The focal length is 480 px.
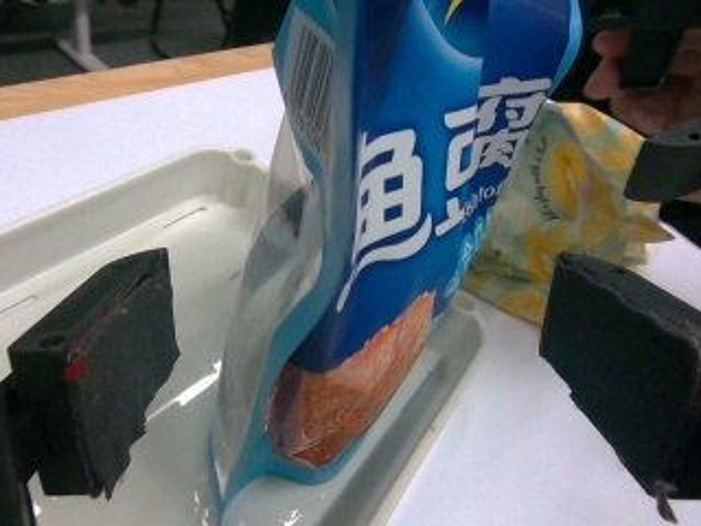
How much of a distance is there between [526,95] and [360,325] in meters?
0.097

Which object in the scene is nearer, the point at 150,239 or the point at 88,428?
the point at 88,428

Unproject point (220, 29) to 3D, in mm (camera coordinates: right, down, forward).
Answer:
(-608, -1087, 2167)

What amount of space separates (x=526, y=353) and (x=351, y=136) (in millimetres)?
242

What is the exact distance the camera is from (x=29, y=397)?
0.062 meters

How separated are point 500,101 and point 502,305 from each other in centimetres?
18.6

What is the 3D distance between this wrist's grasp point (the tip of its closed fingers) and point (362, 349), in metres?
0.033

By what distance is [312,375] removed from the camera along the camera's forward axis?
5.54 inches

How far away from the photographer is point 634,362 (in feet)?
0.263

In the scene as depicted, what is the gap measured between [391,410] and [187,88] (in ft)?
1.116

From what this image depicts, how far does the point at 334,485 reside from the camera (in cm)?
20.6

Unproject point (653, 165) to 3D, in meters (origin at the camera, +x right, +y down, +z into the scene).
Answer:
(0.087, -0.028, 0.142)

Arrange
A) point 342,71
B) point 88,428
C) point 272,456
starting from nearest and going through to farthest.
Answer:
point 88,428 → point 342,71 → point 272,456

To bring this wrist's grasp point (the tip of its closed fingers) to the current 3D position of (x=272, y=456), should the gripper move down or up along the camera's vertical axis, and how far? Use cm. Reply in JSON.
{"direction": "down", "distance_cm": 6.6}

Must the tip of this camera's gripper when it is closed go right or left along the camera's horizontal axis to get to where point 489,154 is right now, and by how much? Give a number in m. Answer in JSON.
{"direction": "right", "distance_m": 0.049}

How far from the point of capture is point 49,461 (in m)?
0.065

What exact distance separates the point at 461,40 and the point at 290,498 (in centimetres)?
18.0

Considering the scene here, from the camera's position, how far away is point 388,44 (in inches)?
3.91

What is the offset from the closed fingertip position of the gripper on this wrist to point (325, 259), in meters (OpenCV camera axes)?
(-0.008, -0.008, 0.006)

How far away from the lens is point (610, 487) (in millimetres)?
252

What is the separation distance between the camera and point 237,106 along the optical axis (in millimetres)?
425

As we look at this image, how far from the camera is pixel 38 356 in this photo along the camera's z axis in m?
0.060

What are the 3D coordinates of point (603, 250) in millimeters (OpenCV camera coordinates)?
(150, -7, 295)

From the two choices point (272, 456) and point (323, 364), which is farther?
point (272, 456)

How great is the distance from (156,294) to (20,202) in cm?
24.5

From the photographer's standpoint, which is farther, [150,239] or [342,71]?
[150,239]

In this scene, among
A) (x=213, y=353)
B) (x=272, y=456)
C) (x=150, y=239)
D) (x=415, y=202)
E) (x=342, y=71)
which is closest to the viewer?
(x=342, y=71)
